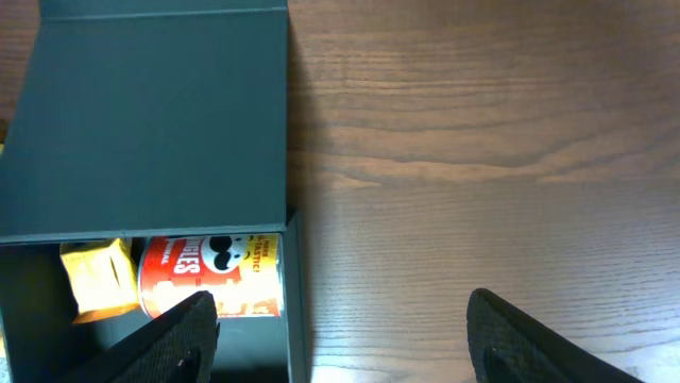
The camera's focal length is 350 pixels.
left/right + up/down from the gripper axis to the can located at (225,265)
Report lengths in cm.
The sideways and vertical offset from the gripper's axis to the can located at (225,265) is 7.8 centimetres left and 7.5 centimetres down.
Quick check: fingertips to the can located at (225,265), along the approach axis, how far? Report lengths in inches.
Roughly 4.8 inches.
